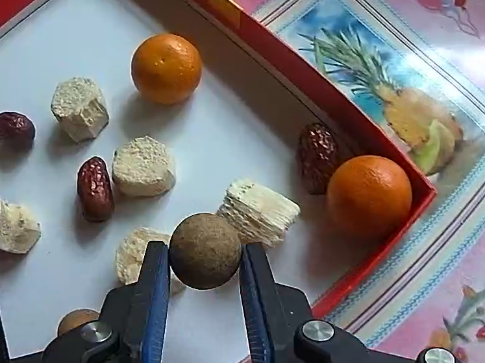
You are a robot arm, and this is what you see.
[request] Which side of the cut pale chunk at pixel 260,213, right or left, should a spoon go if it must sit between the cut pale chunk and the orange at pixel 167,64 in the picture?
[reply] left
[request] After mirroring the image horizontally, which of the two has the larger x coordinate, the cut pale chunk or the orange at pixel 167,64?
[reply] the orange
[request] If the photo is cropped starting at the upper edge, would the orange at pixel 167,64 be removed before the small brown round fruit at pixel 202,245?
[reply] yes
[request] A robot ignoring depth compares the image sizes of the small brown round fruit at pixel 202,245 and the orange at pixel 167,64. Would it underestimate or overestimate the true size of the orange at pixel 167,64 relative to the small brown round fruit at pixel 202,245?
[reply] underestimate
